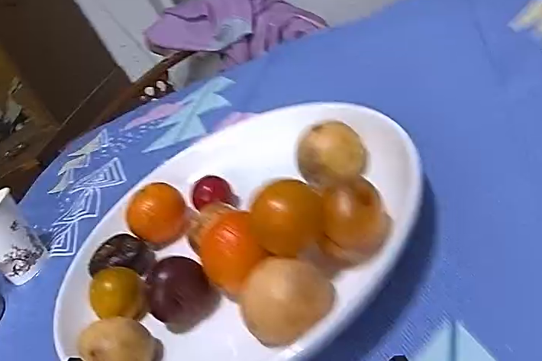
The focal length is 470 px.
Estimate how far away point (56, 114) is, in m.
1.204
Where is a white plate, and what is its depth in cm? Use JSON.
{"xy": [213, 360], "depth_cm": 24.6}
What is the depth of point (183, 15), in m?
1.096
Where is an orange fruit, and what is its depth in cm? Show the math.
Location: (285, 212)
Opposite edges: (285, 178), (285, 256)
Span in the image = 256 - 178 = 78 px
True span ~ 3.8 cm
Distance = focal length * true span / span in the image = 470 * 3.8 / 78 = 22.9 cm
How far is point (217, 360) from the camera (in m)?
0.244
